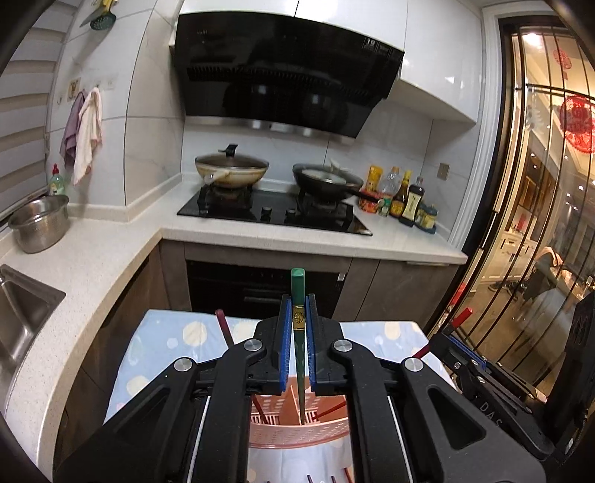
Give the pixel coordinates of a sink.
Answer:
[19, 316]

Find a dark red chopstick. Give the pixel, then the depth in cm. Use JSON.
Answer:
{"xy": [224, 327], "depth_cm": 19.5}

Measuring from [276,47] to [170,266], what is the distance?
89.9 centimetres

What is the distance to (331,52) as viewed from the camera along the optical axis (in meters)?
0.635

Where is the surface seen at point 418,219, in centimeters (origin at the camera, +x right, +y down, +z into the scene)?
(66.9, -12.4, 115.0)

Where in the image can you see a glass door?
[539,223]

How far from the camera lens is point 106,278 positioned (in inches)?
15.15

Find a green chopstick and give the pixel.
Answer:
[298, 294]

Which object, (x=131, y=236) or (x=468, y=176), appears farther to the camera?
(x=468, y=176)

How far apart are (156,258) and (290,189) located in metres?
0.791

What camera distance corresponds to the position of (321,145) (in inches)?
45.77

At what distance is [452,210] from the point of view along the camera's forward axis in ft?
3.322

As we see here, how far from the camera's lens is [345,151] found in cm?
119.4

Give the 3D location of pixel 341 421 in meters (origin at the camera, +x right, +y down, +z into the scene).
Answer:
(0.048, 0.198, 0.191)

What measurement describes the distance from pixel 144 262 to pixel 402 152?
1.416 meters

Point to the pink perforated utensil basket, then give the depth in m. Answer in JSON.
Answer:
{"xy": [298, 433], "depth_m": 0.195}

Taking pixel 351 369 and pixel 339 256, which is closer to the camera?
pixel 351 369

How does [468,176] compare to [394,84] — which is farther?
[468,176]

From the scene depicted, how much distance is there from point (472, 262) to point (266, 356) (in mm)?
1261

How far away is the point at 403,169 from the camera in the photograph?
1189mm

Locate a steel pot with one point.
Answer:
(39, 223)

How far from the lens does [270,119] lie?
39.42 inches

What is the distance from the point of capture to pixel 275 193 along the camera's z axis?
1151mm
